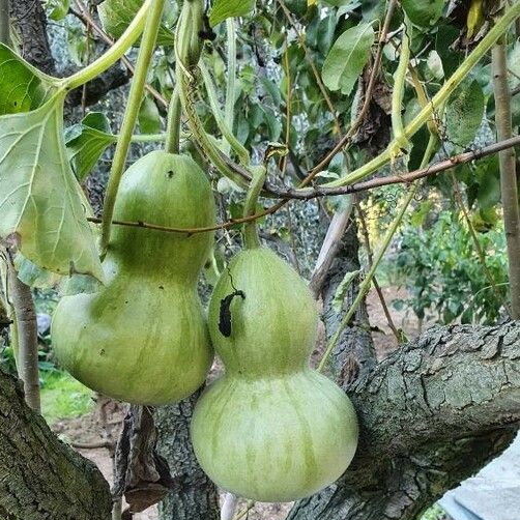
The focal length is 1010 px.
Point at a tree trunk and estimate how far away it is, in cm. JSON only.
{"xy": [186, 517], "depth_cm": 138.5}
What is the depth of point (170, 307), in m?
0.899
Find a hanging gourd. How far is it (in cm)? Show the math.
Pixel: (269, 385)
Edge pixels: (257, 180), (282, 500)
Size in the image = sqrt((282 - 257)**2 + (500 - 180)**2) = 321 px
Real size ~ 29.2 cm
Distance = focal length * real size / size in the image = 1010 * 29.2 / 321 = 91.9 cm
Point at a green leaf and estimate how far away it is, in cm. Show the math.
Pixel: (37, 191)
Edge pixels: (8, 116), (66, 273)
Size in the image = sqrt((66 - 8)**2 + (273 - 116)**2) = 167 px
Real size ~ 13.0 cm
Distance = focal length * real size / size in the image = 1010 * 13.0 / 167 = 78.6 cm
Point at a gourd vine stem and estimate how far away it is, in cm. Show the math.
Pixel: (377, 259)
Edge pixels: (319, 371), (435, 137)
Size in the image = sqrt((435 - 319)**2 + (371 - 137)**2) = 261 px
Real size ~ 28.0 cm
Distance = focal length * real size / size in the image = 1010 * 28.0 / 261 = 108.4 cm
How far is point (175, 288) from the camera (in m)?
0.912
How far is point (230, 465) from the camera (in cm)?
90.8
